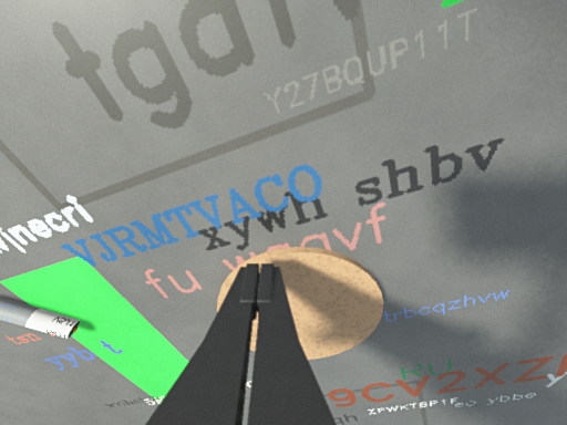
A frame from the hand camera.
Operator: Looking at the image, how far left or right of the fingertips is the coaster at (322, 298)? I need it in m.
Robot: 0.031 metres to the right
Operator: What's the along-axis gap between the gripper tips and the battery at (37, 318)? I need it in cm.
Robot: 0.9 centimetres
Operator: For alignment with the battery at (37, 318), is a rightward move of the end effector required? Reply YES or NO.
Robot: NO
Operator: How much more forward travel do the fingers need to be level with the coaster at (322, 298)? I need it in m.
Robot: 0.011 metres
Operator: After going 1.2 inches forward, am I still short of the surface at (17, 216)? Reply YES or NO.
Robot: NO
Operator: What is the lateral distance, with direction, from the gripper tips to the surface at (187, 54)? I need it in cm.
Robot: 2.1 centimetres to the left
